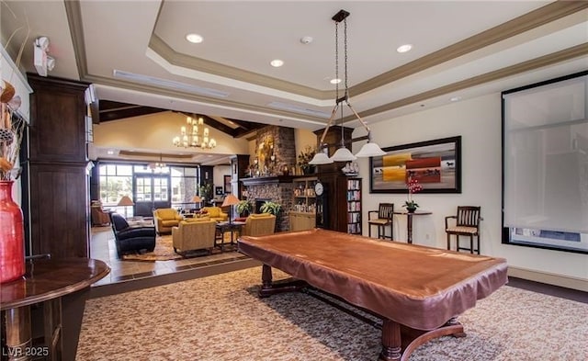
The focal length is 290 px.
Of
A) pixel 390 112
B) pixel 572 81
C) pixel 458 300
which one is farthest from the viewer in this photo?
pixel 390 112

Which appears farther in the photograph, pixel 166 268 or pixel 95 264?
pixel 166 268

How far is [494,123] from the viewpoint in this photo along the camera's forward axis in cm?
488

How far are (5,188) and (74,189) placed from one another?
2730 millimetres

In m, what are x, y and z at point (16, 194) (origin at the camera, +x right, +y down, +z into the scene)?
(-3.26, 0.16, 3.41)

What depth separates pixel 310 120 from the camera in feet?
21.5

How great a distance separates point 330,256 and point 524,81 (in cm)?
407

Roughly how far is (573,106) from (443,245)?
2987 mm

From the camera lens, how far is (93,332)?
2.94 metres

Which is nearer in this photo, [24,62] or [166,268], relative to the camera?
[24,62]

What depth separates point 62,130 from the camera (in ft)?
13.0

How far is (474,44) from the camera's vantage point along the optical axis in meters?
3.71

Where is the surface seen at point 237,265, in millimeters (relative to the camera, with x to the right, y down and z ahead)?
(-1085, 1623, 5559)

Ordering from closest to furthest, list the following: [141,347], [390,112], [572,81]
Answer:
[141,347]
[572,81]
[390,112]

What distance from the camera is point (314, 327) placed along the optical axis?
302 centimetres

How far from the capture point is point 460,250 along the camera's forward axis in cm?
532

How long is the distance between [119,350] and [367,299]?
7.50 feet

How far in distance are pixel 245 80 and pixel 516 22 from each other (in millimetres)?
3645

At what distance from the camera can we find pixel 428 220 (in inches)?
232

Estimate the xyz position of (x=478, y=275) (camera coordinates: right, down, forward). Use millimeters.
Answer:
(1356, 696, 2131)

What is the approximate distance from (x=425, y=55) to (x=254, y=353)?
435 cm

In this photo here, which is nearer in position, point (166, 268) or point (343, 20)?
point (343, 20)

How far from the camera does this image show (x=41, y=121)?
12.5ft
